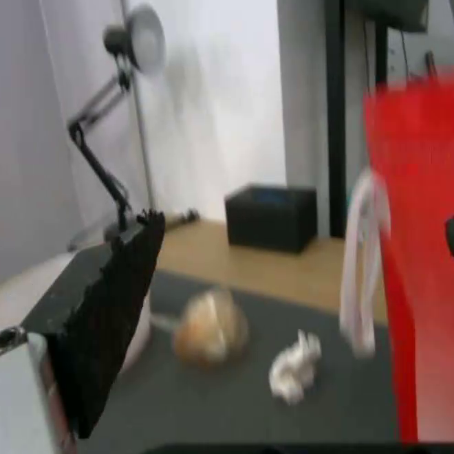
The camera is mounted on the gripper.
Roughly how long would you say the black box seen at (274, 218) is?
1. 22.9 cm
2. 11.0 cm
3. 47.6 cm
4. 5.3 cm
1
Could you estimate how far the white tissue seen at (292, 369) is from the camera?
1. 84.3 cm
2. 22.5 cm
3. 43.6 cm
3
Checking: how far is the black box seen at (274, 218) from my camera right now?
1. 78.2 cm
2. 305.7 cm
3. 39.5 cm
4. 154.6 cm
1
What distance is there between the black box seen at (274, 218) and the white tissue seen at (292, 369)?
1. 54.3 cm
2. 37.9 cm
2
